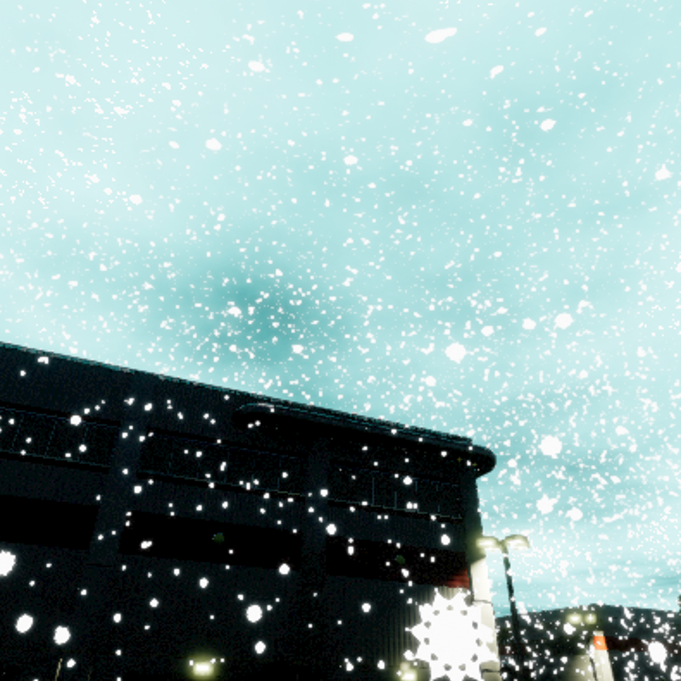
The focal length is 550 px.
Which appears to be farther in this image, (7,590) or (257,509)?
(257,509)

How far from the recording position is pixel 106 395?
74.1ft

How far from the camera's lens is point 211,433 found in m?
23.7

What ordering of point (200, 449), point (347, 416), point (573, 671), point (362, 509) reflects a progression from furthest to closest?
point (573, 671)
point (347, 416)
point (362, 509)
point (200, 449)

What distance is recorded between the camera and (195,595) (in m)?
20.7

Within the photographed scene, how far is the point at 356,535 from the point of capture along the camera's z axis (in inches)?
960

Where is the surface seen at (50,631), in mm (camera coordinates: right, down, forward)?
(-9417, 9434, 18470)

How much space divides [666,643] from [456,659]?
64764 millimetres

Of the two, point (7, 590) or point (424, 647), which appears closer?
point (424, 647)

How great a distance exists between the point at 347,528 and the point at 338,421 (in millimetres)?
4491

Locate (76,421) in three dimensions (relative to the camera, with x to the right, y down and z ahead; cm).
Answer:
(-488, 150, 1023)

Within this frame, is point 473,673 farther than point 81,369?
No

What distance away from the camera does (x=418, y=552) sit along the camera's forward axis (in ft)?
82.8

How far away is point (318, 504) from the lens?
24079mm

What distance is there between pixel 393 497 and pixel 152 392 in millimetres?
11873

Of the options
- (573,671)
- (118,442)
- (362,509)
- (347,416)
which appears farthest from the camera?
(573,671)

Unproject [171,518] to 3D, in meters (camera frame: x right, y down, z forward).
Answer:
(-6.50, 6.80, 21.55)

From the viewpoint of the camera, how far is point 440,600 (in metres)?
1.29

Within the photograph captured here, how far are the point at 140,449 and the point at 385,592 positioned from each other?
38.2ft

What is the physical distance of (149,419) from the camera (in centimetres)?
2289

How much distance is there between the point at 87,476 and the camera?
825 inches

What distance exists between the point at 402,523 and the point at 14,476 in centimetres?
1584

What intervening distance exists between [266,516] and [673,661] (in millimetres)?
48497
